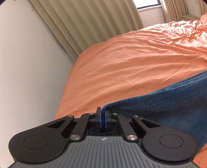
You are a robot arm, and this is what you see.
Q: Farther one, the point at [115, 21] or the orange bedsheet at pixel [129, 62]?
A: the point at [115, 21]
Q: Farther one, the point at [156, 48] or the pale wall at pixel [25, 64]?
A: the pale wall at pixel [25, 64]
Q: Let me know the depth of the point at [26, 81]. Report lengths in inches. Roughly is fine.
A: 29 in
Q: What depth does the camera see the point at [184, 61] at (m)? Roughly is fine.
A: 0.36 m
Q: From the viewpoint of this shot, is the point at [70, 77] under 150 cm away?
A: yes
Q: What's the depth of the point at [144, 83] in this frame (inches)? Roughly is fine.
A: 15 in
